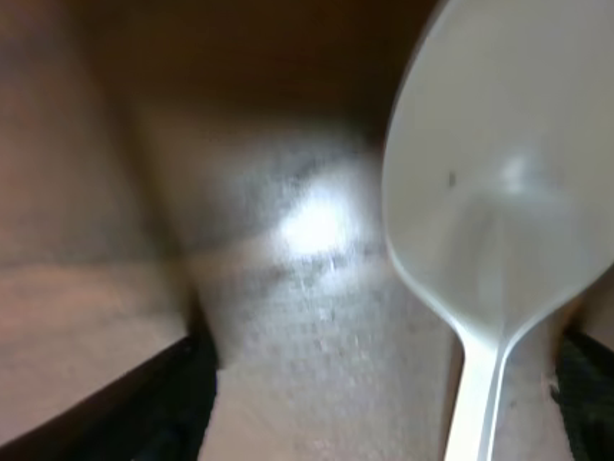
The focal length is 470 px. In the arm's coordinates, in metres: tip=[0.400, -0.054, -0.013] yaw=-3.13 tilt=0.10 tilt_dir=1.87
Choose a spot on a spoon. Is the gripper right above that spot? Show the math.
Spoon: at (544, 98)
Going straight down, the gripper lands at: (375, 364)
Offset right in the image ≈ 0.024 m
Offset up in the image ≈ 0.058 m
Image right, in the arm's axes = (cos(yaw), sin(yaw)) = (cos(-3.13), sin(-3.13)) = (-1.000, -0.012)
Image up, in the arm's axes = (-sin(yaw), cos(yaw)) = (0.012, -1.000)
Move = offset right × image right + offset up × image up = 0.024 × (-1.000, -0.012) + 0.058 × (0.012, -1.000) = (-0.023, -0.058) m
New position = tip + move = (0.400, -0.054) + (-0.023, -0.058) = (0.377, -0.112) m
Distance to move = √((-0.023)² + (-0.058)²) = 0.062 m
Lined up (within 0.02 m)? 0.062 ≥ 0.02, so no
